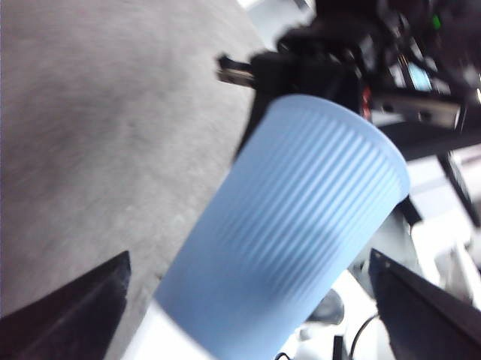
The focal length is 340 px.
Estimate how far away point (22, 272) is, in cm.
23.6
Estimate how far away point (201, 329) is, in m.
0.126
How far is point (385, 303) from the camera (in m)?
0.109
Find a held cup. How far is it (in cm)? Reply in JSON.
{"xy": [293, 233], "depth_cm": 12.5}
